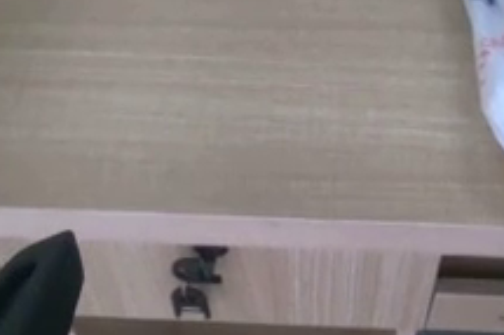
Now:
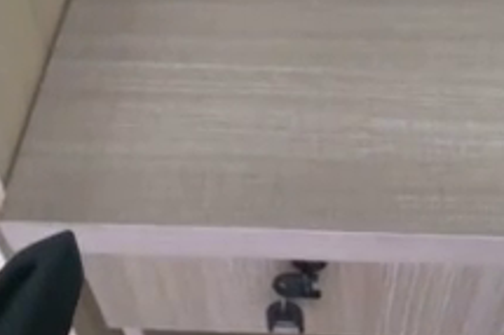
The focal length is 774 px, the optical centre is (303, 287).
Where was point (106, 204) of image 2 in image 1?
[6, 189]
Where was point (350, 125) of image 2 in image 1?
[251, 112]
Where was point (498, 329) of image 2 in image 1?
[409, 316]
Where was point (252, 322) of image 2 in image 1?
[161, 308]
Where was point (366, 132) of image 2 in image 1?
[267, 119]
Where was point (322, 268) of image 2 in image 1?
[223, 253]
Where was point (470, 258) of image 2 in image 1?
[361, 243]
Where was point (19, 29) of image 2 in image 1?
out of view
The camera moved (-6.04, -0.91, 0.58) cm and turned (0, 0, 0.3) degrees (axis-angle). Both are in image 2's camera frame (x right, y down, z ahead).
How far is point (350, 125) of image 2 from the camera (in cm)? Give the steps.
In image 1: (251, 112)
Lens distortion: small
Without the rotation = (251, 112) rotated by (0, 0, -0.3) degrees = (250, 112)
Parallax in x = 250 - 350 = -100 px
Pixels from centre = 250 - 303 = -53 px
Depth = (focal length × move right - pixels from centre × move ahead) / parallax = (774 × (-6.04) - (-53) × 0.58) / (-100) = (-4674.96 - (-30.74)) / (-100) = -4644.22 / (-100) = 46.4 cm
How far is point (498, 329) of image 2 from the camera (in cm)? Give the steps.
In image 1: (409, 316)
Lens distortion: small
Without the rotation = (409, 316) rotated by (0, 0, -0.3) degrees = (409, 315)
Parallax in x = 409 - 498 = -89 px
Pixels from centre = 409 - 303 = 106 px
Depth = (focal length × move right - pixels from centre × move ahead) / parallax = (774 × (-6.04) - 106 × 0.58) / (-89) = (-4674.96 - 61.48) / (-89) = -4736.44 / (-89) = 53.2 cm
